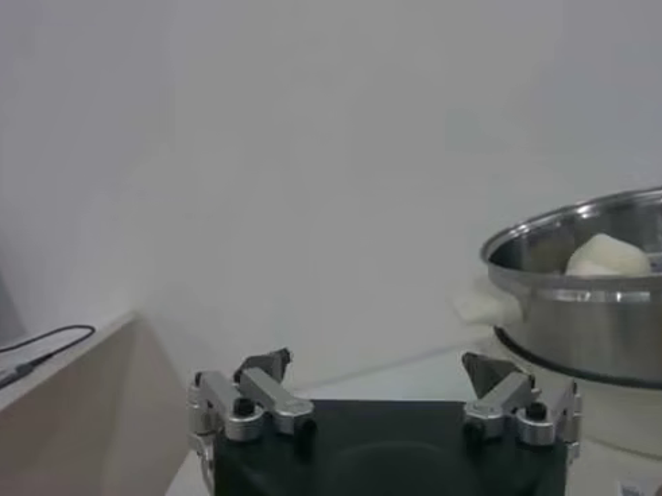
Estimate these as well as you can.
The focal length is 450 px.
Estimate the distance from the camera to the steamer near (655, 310).
A: 7 centimetres
B: 25 centimetres
C: 13 centimetres
B
Determine whether point (548, 268) is positioned farther from the camera than point (97, 400).
A: No
B: Yes
A
Find the real distance, not the image one, between the steamer near (655, 310) and point (339, 178).
A: 98 centimetres
B: 49 centimetres
B
camera to point (506, 113) distance pls
A: 110 centimetres
B: 21 centimetres
C: 64 centimetres
D: 37 centimetres
C
I'd like the distance from the camera to point (360, 305).
A: 70 centimetres
B: 120 centimetres
C: 41 centimetres
A
Which is closer to the camera if you compare point (583, 352) and point (339, 178)?
A: point (583, 352)
B: point (339, 178)
A
Depth to point (340, 219), please.
A: 30 centimetres
B: 45 centimetres
C: 69 centimetres
C
